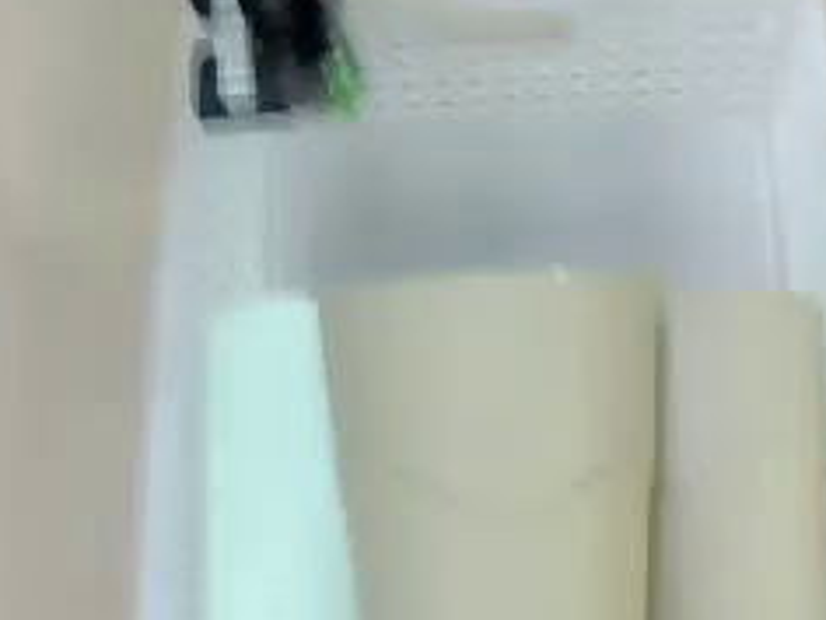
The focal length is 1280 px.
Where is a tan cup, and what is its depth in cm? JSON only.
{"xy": [495, 394], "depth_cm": 27.6}
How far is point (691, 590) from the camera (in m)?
0.328
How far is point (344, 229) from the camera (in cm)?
47.8
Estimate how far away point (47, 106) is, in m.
0.521
